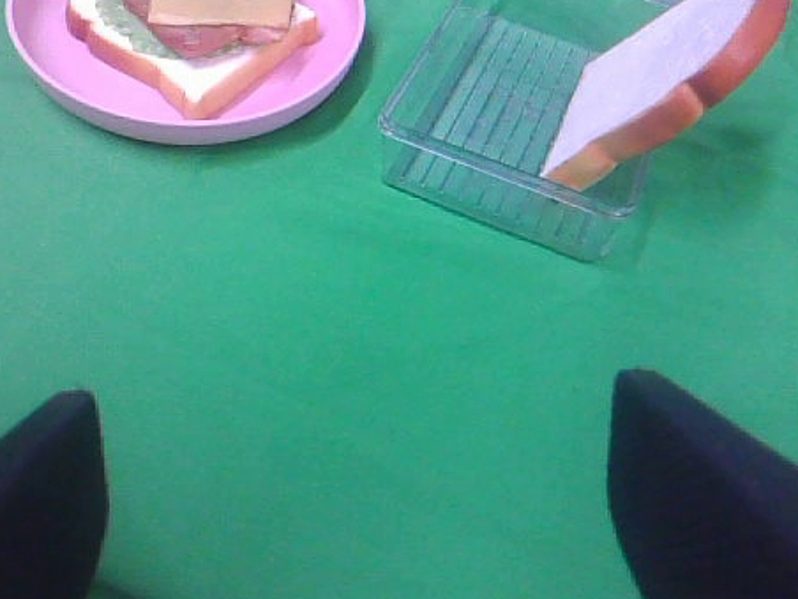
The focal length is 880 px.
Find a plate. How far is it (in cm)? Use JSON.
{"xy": [106, 98], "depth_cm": 49.2}
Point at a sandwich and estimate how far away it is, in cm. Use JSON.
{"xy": [196, 18], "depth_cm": 49.8}
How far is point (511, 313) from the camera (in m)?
0.43
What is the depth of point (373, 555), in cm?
34.8
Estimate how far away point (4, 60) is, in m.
0.51
